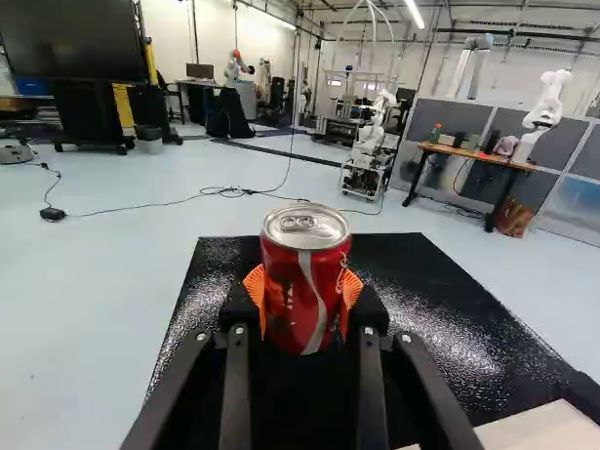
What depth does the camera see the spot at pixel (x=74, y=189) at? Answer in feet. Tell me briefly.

About 8ft from the camera.

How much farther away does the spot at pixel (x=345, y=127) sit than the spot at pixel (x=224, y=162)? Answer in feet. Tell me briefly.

Around 7ft, I think.

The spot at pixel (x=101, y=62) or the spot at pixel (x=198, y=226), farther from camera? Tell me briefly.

Farther: the spot at pixel (x=101, y=62)

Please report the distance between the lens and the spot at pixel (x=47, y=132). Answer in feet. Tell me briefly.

Roughly 12ft from the viewpoint.

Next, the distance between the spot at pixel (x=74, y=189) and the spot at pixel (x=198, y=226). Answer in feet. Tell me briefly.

Around 5ft, point to point.

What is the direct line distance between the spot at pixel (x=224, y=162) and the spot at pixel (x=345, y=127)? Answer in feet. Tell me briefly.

11ft

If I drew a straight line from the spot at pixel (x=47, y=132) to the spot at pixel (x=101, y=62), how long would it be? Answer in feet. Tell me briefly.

approx 7ft

